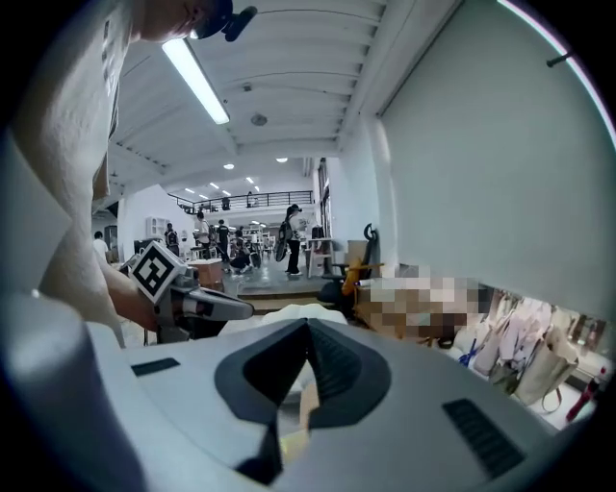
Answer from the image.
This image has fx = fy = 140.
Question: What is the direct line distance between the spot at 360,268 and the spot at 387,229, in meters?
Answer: 0.571 m.

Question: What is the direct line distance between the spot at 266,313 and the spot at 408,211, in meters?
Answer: 2.179 m.

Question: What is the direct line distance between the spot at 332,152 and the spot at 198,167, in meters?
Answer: 2.698 m.

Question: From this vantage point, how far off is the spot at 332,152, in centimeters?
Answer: 244.6 cm.

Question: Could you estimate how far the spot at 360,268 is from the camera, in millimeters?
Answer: 1242 mm.

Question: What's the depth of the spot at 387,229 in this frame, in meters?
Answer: 1.432 m.

